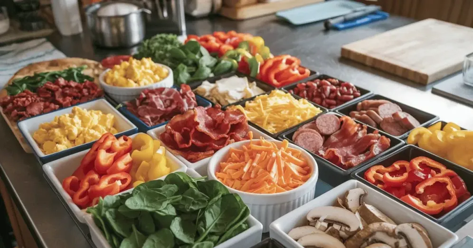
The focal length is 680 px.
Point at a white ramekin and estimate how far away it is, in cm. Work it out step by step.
Location: (269, 201)
Edges: (207, 169), (308, 201)
Apparent size = sqrt((308 - 207)^2 + (201 - 169)^2) = 106 px
Real size ≈ 12.6 cm
Distance = focal length * real size / apparent size = 680 * 12.6 / 106 = 80.8 cm
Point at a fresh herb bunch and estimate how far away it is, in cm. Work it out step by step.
Location: (47, 78)
Edges: (6, 88), (92, 78)
Apparent size = sqrt((92 - 6)^2 + (88 - 78)^2) = 87 px
Real size ≈ 14.5 cm
Distance = focal length * real size / apparent size = 680 * 14.5 / 87 = 113.3 cm
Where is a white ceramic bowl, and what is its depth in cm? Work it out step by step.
Location: (71, 166)
Edges: (51, 180), (182, 163)
Apparent size = sqrt((182 - 51)^2 + (180 - 163)^2) = 132 px
Real size ≈ 17.0 cm
Distance = focal length * real size / apparent size = 680 * 17.0 / 132 = 87.6 cm
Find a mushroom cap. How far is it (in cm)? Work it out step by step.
Location: (335, 216)
Edges: (308, 212), (359, 222)
Apparent size = sqrt((359 - 308)^2 + (222 - 212)^2) = 52 px
Real size ≈ 5.8 cm
Distance = focal length * real size / apparent size = 680 * 5.8 / 52 = 75.8 cm
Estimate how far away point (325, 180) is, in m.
0.883
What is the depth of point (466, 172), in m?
0.848
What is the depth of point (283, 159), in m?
0.844
